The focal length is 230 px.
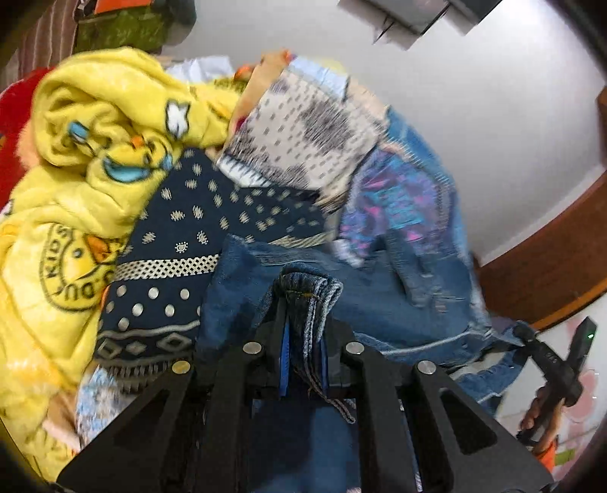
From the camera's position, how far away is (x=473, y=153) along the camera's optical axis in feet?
3.703

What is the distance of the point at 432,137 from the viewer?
1141mm

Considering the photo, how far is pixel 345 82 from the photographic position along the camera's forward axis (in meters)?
0.412

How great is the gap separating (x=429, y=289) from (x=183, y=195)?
0.290 metres

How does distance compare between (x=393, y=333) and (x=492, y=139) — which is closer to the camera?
(x=393, y=333)

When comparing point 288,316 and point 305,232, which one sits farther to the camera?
point 305,232

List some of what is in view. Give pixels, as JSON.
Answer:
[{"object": "yellow duck-print blanket", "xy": [76, 189]}]

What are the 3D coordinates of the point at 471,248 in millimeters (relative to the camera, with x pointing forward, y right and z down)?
(1824, 1607, 37)

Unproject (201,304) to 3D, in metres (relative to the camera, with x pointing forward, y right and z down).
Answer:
(0.174, -0.084, 0.049)

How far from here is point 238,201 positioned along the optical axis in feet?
0.786

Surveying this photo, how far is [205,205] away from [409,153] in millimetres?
469

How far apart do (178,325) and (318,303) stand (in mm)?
127

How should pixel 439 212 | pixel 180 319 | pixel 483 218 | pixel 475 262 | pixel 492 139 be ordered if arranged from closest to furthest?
pixel 180 319, pixel 439 212, pixel 492 139, pixel 483 218, pixel 475 262

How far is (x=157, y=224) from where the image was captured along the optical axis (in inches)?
6.60

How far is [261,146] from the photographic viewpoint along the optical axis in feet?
1.006

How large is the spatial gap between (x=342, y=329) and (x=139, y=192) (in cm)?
19.4

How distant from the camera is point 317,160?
356 millimetres

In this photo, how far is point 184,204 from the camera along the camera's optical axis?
0.617 feet
